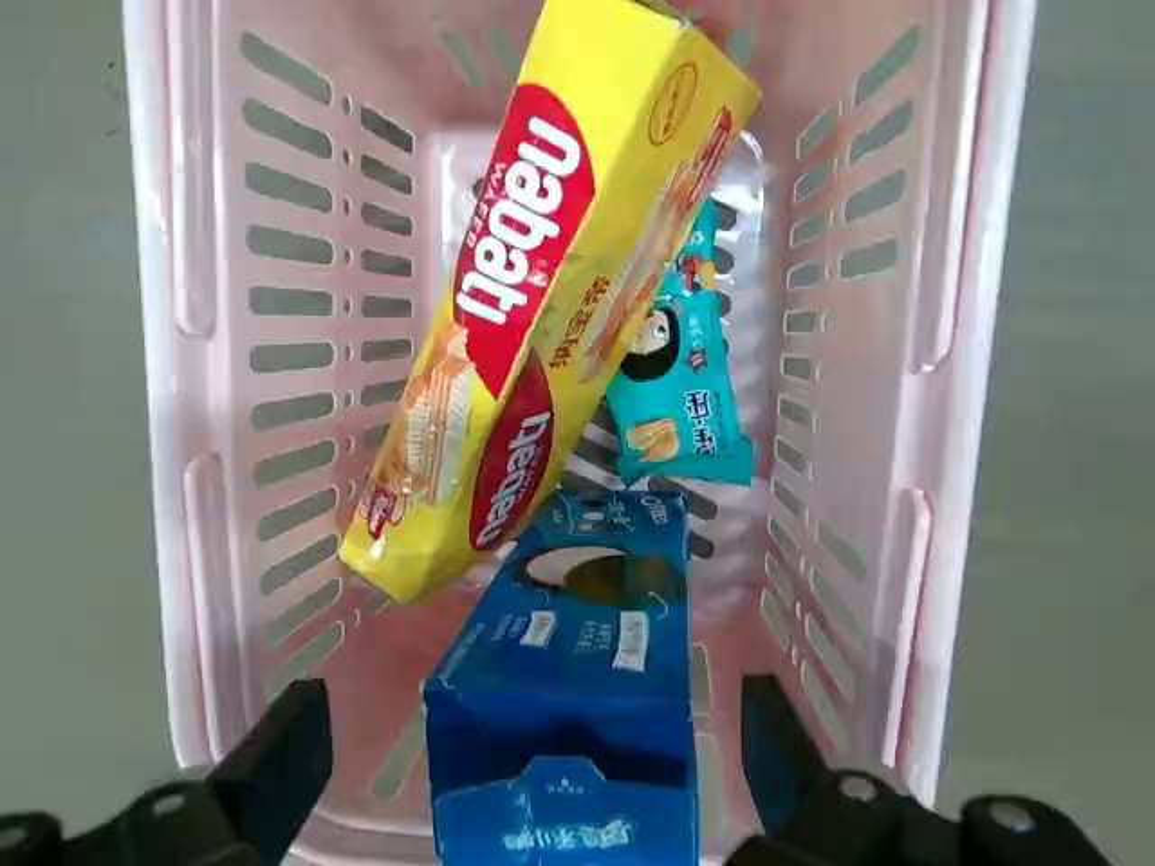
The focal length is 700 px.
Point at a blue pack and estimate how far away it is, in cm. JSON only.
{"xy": [560, 717], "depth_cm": 14.7}
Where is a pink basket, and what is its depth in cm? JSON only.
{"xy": [311, 136], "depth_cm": 21.7}
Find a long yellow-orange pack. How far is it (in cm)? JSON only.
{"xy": [627, 109], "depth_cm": 17.3}
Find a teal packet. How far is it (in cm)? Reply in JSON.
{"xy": [672, 388], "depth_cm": 27.2}
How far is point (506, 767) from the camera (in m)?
0.150
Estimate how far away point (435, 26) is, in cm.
23.1
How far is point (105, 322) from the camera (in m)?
0.337
